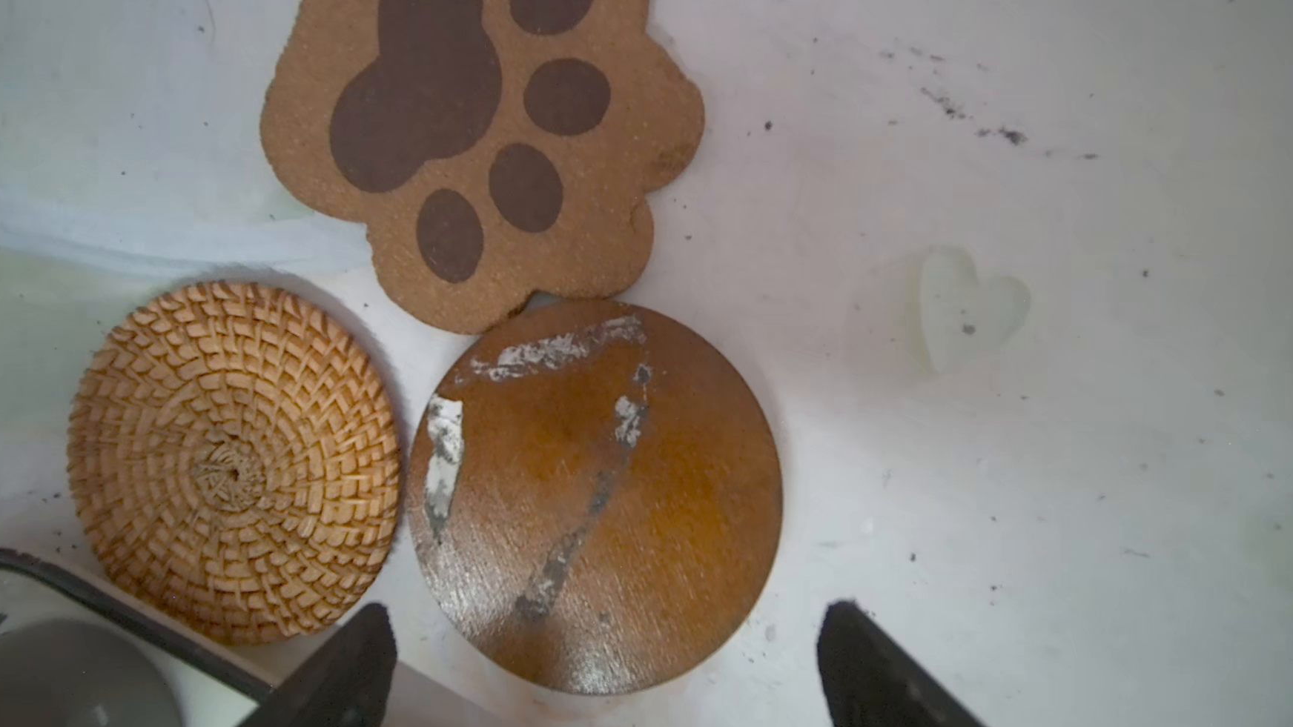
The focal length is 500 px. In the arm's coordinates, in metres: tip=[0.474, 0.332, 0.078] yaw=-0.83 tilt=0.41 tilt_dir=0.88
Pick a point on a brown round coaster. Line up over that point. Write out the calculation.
Brown round coaster: at (598, 491)
Where the gripper would land: (611, 522)
Offset right in the image ~ -0.003 m
Offset up in the image ~ 0.008 m
Image right, in the arm's axes = (cos(yaw), sin(yaw)) = (cos(-0.83), sin(-0.83)) = (0.675, -0.738)
Image up, in the arm's axes = (-sin(yaw), cos(yaw)) = (0.738, 0.675)
Move = offset right * image right + offset up * image up = -0.003 * (0.675, -0.738) + 0.008 * (0.738, 0.675) = (0.004, 0.008) m
Target = tip + move = (0.474, 0.332) + (0.004, 0.008) = (0.478, 0.340) m
Distance to move = sqrt(0.004**2 + 0.008**2) = 0.009 m
Lined up before the move (within 0.02 m)? 0.009 < 0.02, so yes
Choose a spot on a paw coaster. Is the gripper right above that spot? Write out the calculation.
Paw coaster: at (480, 118)
Where the gripper would land: (611, 522)
Offset right in the image ~ -0.037 m
Offset up in the image ~ 0.108 m
Image right, in the arm's axes = (cos(yaw), sin(yaw)) = (cos(-0.83), sin(-0.83)) = (0.675, -0.738)
Image up, in the arm's axes = (-sin(yaw), cos(yaw)) = (0.738, 0.675)
Move = offset right * image right + offset up * image up = -0.037 * (0.675, -0.738) + 0.108 * (0.738, 0.675) = (0.055, 0.100) m
Target = tip + move = (0.474, 0.332) + (0.055, 0.100) = (0.529, 0.432) m
Distance to move = sqrt(0.055**2 + 0.100**2) = 0.114 m
Lined up (within 0.02 m)? 0.114 >= 0.02, so no
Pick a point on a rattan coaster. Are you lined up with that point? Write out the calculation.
Rattan coaster: at (232, 442)
Where the gripper would land: (611, 522)
Offset right in the image ~ -0.116 m
Offset up in the image ~ 0.020 m
Image right, in the arm's axes = (cos(yaw), sin(yaw)) = (cos(-0.83), sin(-0.83)) = (0.675, -0.738)
Image up, in the arm's axes = (-sin(yaw), cos(yaw)) = (0.738, 0.675)
Move = offset right * image right + offset up * image up = -0.116 * (0.675, -0.738) + 0.020 * (0.738, 0.675) = (-0.064, 0.099) m
Target = tip + move = (0.474, 0.332) + (-0.064, 0.099) = (0.410, 0.431) m
Distance to move = sqrt((-0.064)**2 + 0.099**2) = 0.118 m
Lined up (within 0.02 m)? 0.118 >= 0.02, so no
